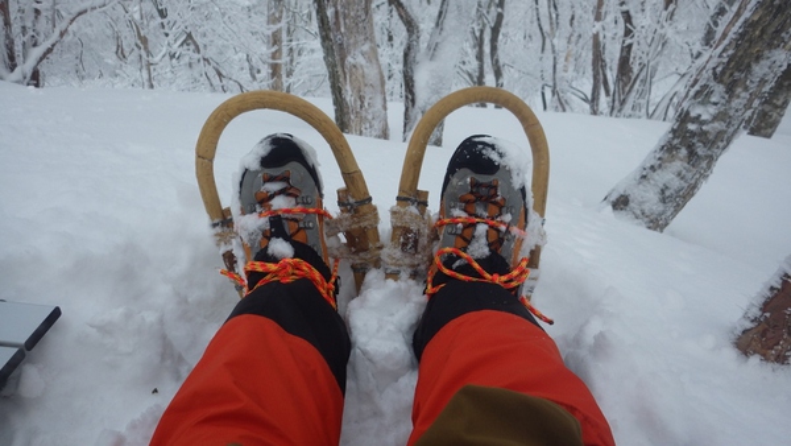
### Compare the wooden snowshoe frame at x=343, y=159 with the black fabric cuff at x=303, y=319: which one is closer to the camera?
the black fabric cuff

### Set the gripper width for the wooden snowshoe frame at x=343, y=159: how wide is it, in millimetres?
241 millimetres

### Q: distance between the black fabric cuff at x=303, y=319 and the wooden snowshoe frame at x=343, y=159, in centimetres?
23.5 centimetres

